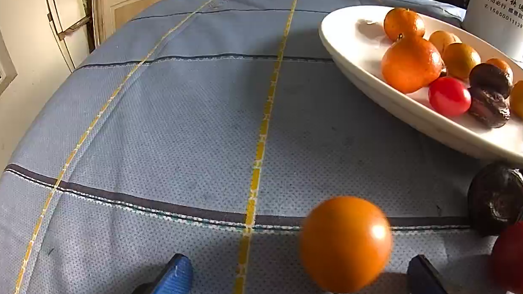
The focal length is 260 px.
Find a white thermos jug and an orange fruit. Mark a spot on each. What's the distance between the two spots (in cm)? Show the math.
White thermos jug: pixel (488, 18), depth ≈ 29.5 cm
Orange fruit: pixel (345, 238), depth ≈ 8.7 cm
Offset across the image ≈ 44.4 cm
Depth offset = 29.5 - 8.7 = 20.8 cm
Distance = sqrt(offset across the image^2 + depth offset^2) = sqrt(44.4^2 + 20.8^2) = 49.0 cm
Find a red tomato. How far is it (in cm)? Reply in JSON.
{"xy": [448, 94], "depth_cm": 14.9}
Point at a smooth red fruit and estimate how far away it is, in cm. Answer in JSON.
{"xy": [516, 244], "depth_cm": 9.3}
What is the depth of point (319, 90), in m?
0.192
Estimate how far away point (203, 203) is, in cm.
13.2
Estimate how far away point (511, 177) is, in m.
0.110
